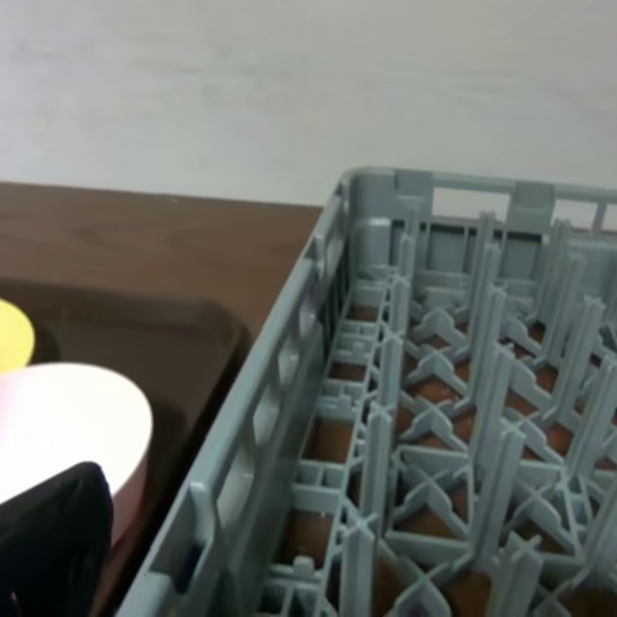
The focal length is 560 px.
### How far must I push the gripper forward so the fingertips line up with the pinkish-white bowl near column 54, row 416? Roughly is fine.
About 17 cm.

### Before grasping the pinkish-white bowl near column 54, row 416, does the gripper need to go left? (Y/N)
Y.

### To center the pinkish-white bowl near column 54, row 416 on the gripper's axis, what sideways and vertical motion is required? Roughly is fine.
17 cm left and 11 cm down.

